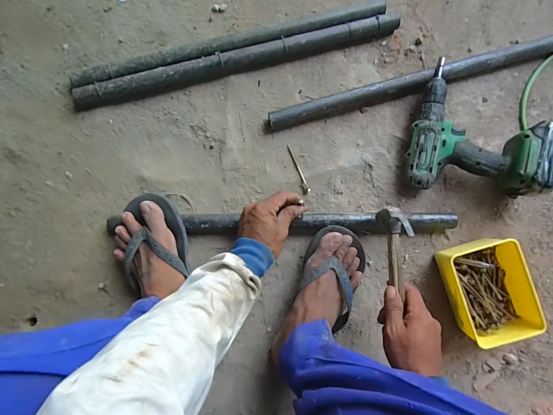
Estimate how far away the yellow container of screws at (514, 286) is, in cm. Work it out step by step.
Edges: (474, 240), (509, 343)
Physical size ≈ 18.3 cm
Size in pixels = √((509 - 474)² + (343 - 240)²) = 109 px
Focal length ≈ 320 px
Distance from the camera = focal length × physical size / size in pixels = 320 × 18.3 / 109 = 53.7 cm
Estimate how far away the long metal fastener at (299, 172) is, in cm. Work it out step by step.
Edges: (288, 144), (308, 193)
Physical size ≈ 9.8 cm
Size in pixels = √((308 - 288)² + (193 - 144)²) = 53 px
Distance from the camera = focal length × physical size / size in pixels = 320 × 9.8 / 53 = 59.2 cm
